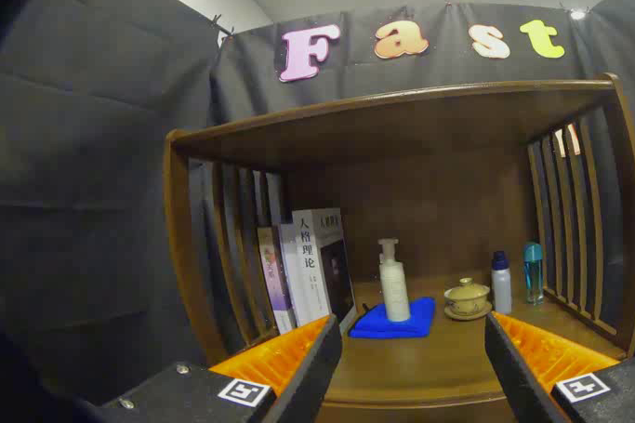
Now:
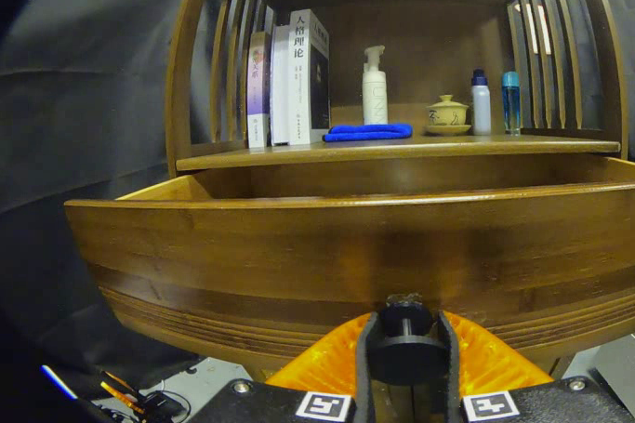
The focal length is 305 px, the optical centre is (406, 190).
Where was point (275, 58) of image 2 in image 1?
[287, 260]
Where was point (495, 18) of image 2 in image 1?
[515, 164]
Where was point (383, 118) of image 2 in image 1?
[404, 311]
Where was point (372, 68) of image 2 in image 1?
[388, 260]
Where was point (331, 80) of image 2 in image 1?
[349, 259]
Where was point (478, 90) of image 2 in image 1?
[498, 276]
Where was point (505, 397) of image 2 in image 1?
on the gripper
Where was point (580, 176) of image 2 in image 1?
hidden
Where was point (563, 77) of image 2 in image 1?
[587, 263]
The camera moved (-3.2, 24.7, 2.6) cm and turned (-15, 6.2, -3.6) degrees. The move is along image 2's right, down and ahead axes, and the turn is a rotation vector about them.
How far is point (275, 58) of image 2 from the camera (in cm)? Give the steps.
Match in image 1: (287, 260)
Lens distortion: too large to triangulate
Depth by eye ≈ 42.4 cm
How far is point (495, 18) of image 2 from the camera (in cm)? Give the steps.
Match in image 1: (515, 164)
Lens distortion: too large to triangulate
Depth by eye ≈ 57.8 cm
